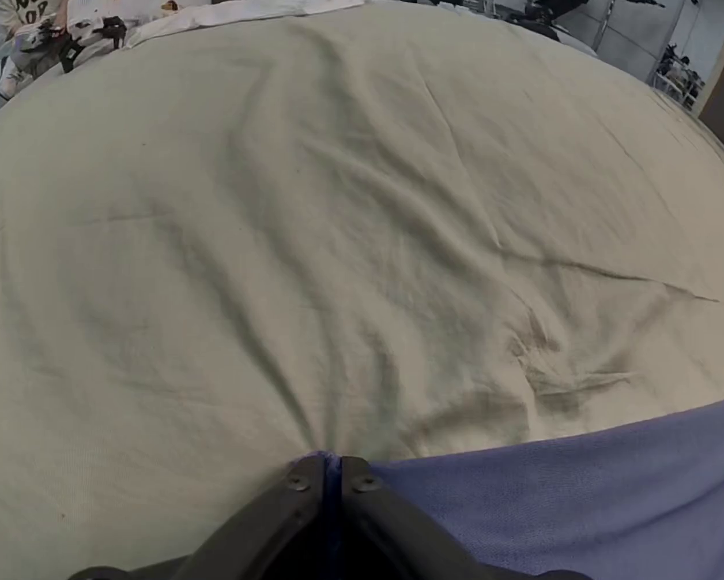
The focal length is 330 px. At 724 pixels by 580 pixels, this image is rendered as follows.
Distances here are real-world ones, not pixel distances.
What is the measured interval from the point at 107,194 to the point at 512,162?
0.818 feet

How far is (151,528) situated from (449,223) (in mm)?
172

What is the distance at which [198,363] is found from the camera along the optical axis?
0.104 meters

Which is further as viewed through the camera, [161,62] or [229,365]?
[161,62]

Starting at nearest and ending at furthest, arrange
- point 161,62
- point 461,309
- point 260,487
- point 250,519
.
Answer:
point 250,519 < point 260,487 < point 461,309 < point 161,62

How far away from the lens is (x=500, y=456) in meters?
0.104

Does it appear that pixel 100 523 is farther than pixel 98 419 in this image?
No

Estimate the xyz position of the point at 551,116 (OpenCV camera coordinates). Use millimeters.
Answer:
(176, -162, 245)

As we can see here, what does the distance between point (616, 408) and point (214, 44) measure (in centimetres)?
51.4

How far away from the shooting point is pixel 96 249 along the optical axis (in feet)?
0.423

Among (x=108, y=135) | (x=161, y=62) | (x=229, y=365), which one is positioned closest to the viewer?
(x=229, y=365)

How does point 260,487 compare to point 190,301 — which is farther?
point 190,301

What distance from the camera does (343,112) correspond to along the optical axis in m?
0.201

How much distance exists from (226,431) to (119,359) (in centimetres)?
5.4

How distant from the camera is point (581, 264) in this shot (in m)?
0.147

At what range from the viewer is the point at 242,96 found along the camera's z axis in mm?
214

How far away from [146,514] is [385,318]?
111 millimetres

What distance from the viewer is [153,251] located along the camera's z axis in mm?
129

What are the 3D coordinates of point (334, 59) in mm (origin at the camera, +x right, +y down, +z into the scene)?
(-21, -222, 265)

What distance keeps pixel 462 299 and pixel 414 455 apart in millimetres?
62

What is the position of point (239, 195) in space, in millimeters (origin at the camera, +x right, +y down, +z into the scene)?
(-60, -48, 150)

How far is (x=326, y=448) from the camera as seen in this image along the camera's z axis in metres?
0.094

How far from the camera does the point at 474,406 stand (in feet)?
0.351
